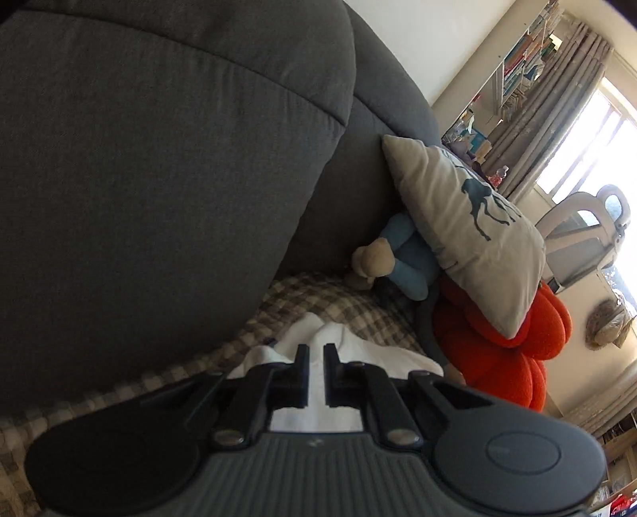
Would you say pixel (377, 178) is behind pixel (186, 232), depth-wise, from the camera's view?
Yes.
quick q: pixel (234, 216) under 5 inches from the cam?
No.
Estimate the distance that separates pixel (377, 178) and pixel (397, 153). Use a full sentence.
A straight line from pixel (377, 178) to pixel (397, 153) would be 2.2 inches long.
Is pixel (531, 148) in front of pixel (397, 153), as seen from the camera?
No.
